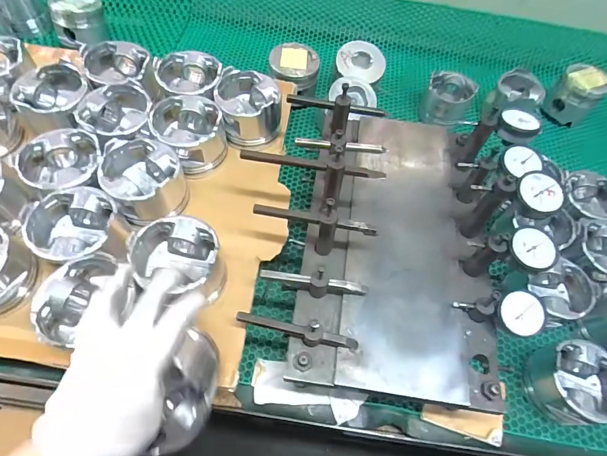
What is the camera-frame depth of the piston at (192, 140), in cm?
56.7
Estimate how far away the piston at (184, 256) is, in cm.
46.1
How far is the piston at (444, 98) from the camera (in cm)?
82.0
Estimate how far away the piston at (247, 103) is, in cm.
61.0
